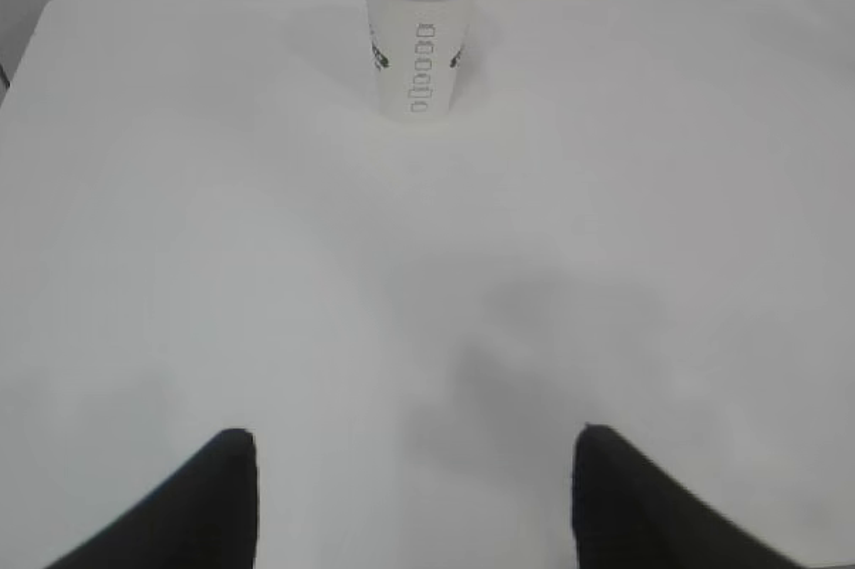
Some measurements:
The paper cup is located 32.5 cm from the end effector's fingertips.
